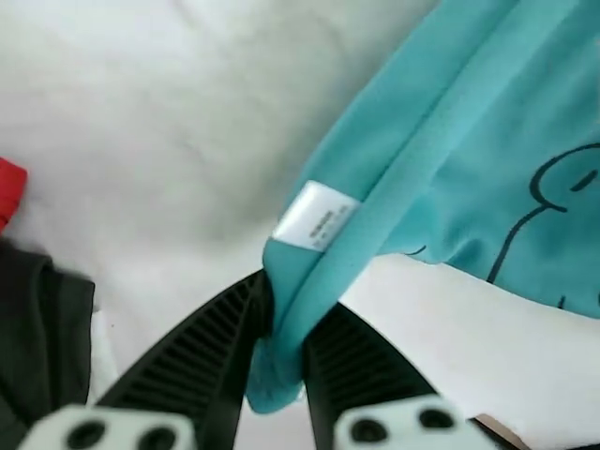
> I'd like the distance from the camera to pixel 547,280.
Roughly 16.2 cm.
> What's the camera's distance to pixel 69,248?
Roughly 16.0 cm.
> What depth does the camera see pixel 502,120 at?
Roughly 13.4 cm.
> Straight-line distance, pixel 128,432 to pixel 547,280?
Roughly 15.3 cm.
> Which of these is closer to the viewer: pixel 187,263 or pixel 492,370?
Pixel 187,263.
